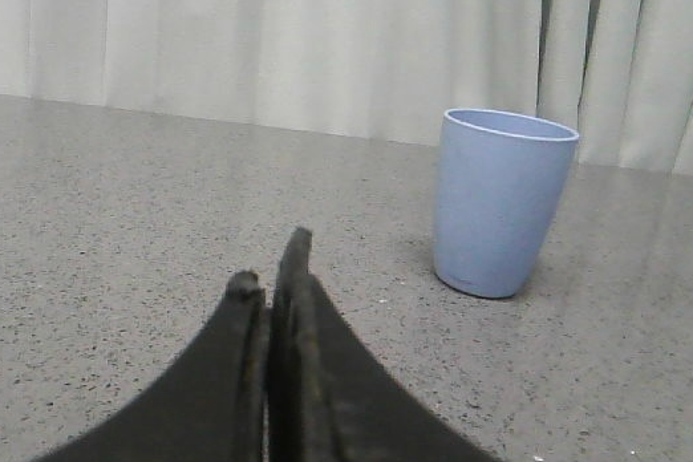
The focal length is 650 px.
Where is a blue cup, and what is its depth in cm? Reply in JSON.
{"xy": [506, 161], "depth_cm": 36.5}
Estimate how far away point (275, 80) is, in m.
0.784
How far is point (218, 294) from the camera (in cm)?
36.8
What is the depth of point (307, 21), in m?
0.762
